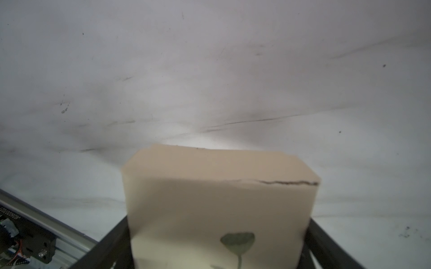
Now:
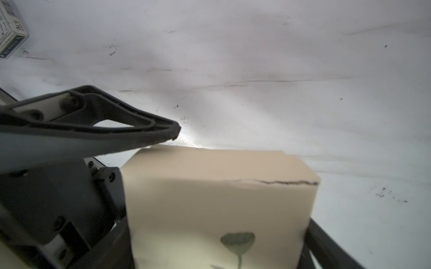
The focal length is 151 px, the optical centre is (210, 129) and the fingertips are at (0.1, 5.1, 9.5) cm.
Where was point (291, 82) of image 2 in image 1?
[277, 119]
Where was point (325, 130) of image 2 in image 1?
[326, 169]
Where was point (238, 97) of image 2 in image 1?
[217, 143]
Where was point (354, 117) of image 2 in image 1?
[357, 150]
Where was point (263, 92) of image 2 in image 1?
[246, 134]
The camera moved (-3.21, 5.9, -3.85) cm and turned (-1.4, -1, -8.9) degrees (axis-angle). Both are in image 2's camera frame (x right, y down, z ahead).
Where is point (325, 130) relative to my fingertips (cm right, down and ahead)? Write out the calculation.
In image 1: (326, 169)
Lens distortion: small
With the camera's turn undone = (326, 169) rotated by (1.4, 1, 8.9) degrees = (322, 183)
Shift in y = 183 - 130 = 53 px
Pixels from centre = 183 - 129 = 54 px
Depth = (focal length * move down - pixels from centre * move ahead) / shift = (151 * 5.9 - 54 * (-3.85)) / 53 = (890.9 - (-207.9)) / 53 = 1098.8 / 53 = 20.7 cm
Right of the camera = (x - centre x) * depth / focal length = (325 - 210) * 20.7 / 151 = 15.8 cm
Down from the camera = (y - centre y) * depth / focal length = (130 - 129) * 20.7 / 151 = 0.1 cm
Offset = (right, down, depth) - fingertips = (15.8, 0.1, 20.7) - (0.1, 5.1, 9.5) = (15.7, -5.0, 11.2) cm
Between the fingers? no
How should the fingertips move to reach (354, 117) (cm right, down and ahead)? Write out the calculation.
In image 1: (357, 150)
Lens distortion: small
With the camera's turn undone = (357, 150) rotated by (1.4, 1, 8.9) degrees = (357, 170)
Shift in y = 170 - 117 = 53 px
Pixels from centre = 170 - 129 = 41 px
Depth = (focal length * move down - pixels from centre * move ahead) / shift = (151 * 5.9 - 41 * (-3.85)) / 53 = (890.9 - (-157.85)) / 53 = 1048.75 / 53 = 19.8 cm
Right of the camera = (x - centre x) * depth / focal length = (354 - 210) * 19.8 / 151 = 18.9 cm
Down from the camera = (y - centre y) * depth / focal length = (117 - 129) * 19.8 / 151 = -1.6 cm
Offset = (right, down, depth) - fingertips = (18.9, -1.6, 19.8) - (0.1, 5.1, 9.5) = (18.8, -6.7, 10.3) cm
Between the fingers? no
